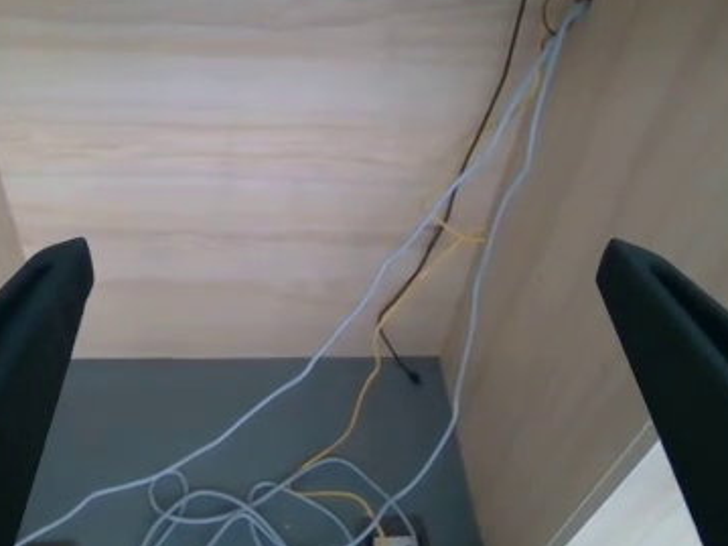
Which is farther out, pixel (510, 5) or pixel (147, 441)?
pixel (147, 441)
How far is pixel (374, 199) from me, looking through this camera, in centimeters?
roughly 104.8 centimetres
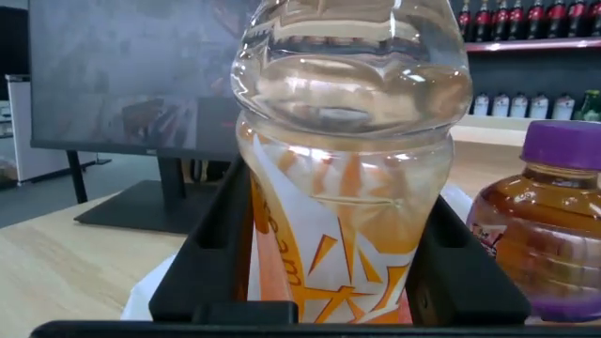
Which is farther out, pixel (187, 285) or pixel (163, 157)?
pixel (163, 157)
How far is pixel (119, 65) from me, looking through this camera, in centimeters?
roughly 51.6 centimetres
